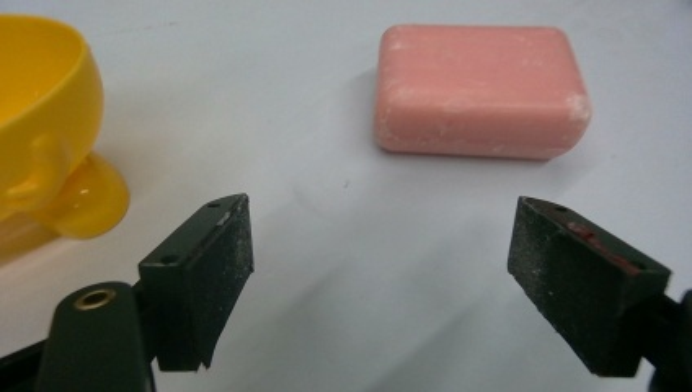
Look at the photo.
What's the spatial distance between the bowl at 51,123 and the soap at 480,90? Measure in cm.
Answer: Close to 13.4 cm.
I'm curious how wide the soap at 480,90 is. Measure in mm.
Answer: 74 mm wide.
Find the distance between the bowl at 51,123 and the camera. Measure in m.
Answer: Maybe 0.098 m.
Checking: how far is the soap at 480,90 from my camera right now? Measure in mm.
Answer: Estimated at 125 mm.
